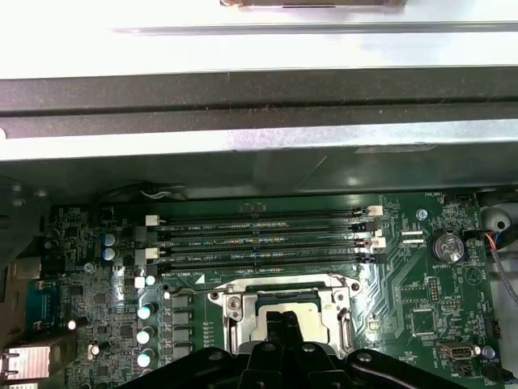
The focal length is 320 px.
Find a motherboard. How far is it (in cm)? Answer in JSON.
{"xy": [151, 281], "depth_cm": 20.3}
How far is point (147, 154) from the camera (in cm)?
7.3
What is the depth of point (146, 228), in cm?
21.0
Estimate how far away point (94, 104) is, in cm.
7.2
